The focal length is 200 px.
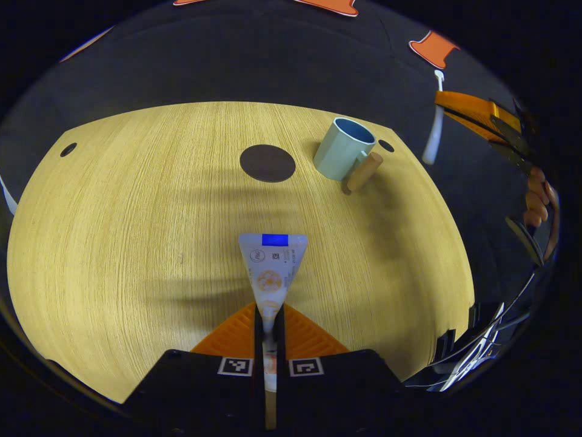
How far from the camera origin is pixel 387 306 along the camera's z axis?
0.251 metres

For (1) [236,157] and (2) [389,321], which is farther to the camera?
(1) [236,157]

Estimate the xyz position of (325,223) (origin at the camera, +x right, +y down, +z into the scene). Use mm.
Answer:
(53, 9, 294)

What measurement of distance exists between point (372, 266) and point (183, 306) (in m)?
0.272

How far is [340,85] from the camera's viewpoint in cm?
44.2

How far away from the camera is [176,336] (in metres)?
0.156

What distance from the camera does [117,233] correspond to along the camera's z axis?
191mm

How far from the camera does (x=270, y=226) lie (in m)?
0.265

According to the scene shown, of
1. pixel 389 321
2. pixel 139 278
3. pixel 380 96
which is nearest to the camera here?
pixel 139 278

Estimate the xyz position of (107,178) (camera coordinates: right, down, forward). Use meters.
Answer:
(-0.325, -0.087, 0.224)

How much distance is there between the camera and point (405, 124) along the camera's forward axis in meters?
0.595

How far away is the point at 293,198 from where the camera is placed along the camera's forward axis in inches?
11.85

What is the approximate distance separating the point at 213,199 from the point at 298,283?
17.7 centimetres

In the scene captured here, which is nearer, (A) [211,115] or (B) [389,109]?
(A) [211,115]

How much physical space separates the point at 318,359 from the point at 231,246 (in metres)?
0.191

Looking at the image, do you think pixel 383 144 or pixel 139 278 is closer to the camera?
pixel 139 278

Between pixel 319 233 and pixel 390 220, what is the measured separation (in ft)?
0.532

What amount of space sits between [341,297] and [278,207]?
0.559ft

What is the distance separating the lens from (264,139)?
36.3cm

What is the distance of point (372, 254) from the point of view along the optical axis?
0.953ft

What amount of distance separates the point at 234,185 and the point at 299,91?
0.436m

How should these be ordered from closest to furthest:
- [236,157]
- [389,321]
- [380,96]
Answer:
[389,321], [236,157], [380,96]

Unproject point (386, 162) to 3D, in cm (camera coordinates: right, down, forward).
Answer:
(25.6, -16.5, 45.2)
